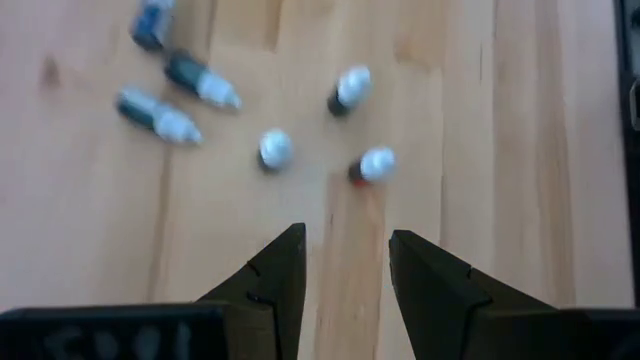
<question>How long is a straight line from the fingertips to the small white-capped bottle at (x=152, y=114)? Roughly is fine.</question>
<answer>The gap between the jaw tips and the small white-capped bottle at (x=152, y=114) is about 14 centimeters.</answer>
